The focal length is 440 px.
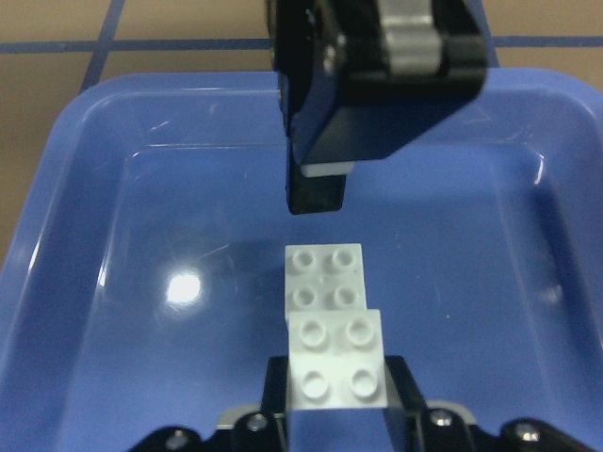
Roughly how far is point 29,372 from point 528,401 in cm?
19.1

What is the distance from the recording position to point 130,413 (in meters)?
0.172

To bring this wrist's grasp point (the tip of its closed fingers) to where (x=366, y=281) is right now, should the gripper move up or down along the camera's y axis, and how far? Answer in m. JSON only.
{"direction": "up", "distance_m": 0.033}

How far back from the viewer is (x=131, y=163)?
0.751ft

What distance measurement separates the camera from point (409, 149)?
0.228m

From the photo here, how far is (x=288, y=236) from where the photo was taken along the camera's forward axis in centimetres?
20.7

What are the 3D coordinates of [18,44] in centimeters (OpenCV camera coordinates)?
(-18.3, -11.6, 27.9)

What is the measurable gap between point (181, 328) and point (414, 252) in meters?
0.109

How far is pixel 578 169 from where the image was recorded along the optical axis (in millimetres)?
201

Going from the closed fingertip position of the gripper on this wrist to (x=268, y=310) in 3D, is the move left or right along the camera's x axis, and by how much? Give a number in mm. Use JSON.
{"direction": "left", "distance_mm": 27}

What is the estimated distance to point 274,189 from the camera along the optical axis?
0.219 meters

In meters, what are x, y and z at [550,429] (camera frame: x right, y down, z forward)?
(0.059, 0.049, 0.105)

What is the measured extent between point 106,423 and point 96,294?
2.17 inches

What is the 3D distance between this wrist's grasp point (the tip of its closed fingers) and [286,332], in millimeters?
34

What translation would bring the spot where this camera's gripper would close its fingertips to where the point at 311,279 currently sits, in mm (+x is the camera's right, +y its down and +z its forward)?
(-9, -36, 14)

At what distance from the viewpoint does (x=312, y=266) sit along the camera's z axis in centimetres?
17.5

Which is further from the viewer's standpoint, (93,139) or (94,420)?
(93,139)

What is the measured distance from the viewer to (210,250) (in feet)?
0.671

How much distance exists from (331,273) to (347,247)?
1.3cm

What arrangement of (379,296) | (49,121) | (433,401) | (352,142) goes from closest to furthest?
(352,142)
(433,401)
(379,296)
(49,121)

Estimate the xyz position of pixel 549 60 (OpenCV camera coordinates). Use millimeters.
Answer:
(145, -98, 258)

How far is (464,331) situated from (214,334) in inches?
4.14

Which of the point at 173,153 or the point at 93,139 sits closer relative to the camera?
the point at 93,139

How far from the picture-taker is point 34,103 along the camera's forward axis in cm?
25.4

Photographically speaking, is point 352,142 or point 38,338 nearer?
point 352,142

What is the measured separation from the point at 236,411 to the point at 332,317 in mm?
47

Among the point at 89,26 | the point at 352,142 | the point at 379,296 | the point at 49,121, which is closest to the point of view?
the point at 352,142
